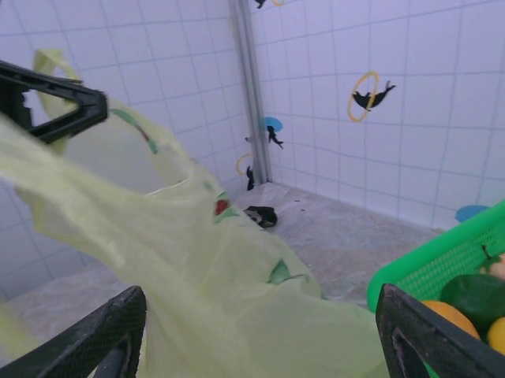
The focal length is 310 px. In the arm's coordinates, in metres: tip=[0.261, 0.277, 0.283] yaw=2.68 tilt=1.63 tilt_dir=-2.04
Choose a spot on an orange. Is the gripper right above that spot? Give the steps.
Orange: pixel (493, 334)
Where the gripper would land: below the image
Error right in the image ≈ 0.208 m
Error up in the image ≈ 0.161 m
Image right, in the arm's axes = (cos(yaw), sin(yaw)) = (cos(2.68), sin(2.68)) = (-0.895, 0.445)
Image up, in the arm's axes = (-sin(yaw), cos(yaw)) = (-0.445, -0.895)
Move = error right × image right + error up × image up = 0.208 × (-0.895, 0.445) + 0.161 × (-0.445, -0.895) = (-0.258, -0.052) m
Goal = tip + move = (0.261, 0.277) + (-0.258, -0.052) = (0.003, 0.225) m
Length of the move = √((-0.258)² + (-0.052)²) = 0.263 m
Lined up (within 0.02 m)? 0.263 ≥ 0.02, so no
